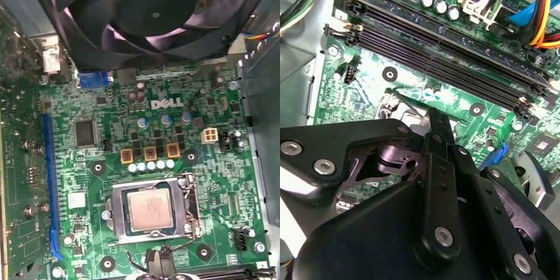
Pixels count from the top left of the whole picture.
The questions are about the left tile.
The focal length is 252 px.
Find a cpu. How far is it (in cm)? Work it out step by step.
Position in the image: (149, 210)
Opposite edges: (129, 212), (171, 208)
Span in pixels = sqrt((171 - 129)^2 + (212 - 208)^2) = 42 px
True span ≈ 3.3 cm
Depth = focal length * true span / span in pixels = 252 * 3.3 / 42 = 19.8 cm
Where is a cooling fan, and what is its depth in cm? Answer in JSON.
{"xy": [149, 26], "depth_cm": 12.1}
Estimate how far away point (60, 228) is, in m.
0.196
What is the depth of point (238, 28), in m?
0.134
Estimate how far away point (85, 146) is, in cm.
20.4
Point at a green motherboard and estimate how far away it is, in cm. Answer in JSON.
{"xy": [131, 121], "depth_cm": 20.8}
